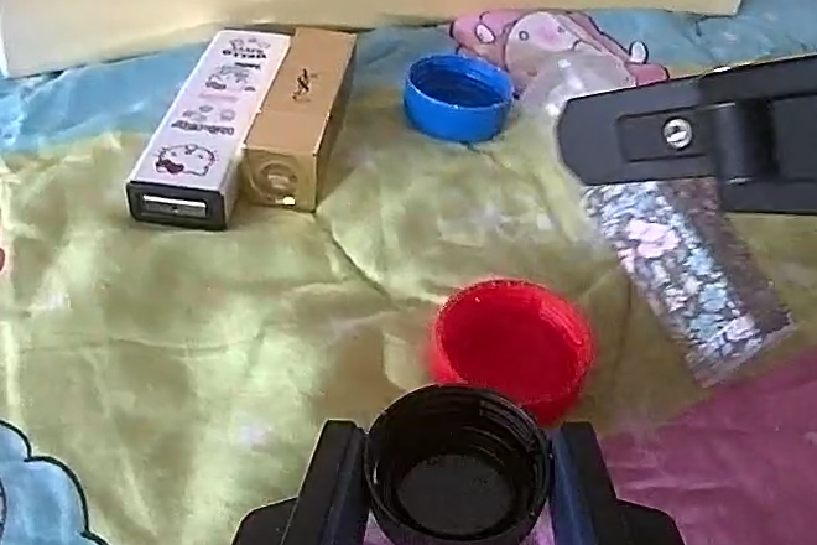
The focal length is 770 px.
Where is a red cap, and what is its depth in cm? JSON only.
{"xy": [515, 338], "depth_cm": 15.1}
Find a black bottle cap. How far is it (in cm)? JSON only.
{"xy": [461, 467], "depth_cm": 12.4}
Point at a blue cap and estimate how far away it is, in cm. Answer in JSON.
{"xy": [453, 98], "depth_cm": 22.1}
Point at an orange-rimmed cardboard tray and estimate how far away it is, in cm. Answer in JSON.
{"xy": [103, 3], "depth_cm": 20.4}
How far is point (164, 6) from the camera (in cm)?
21.5
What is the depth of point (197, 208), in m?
0.170
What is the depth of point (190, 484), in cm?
12.2
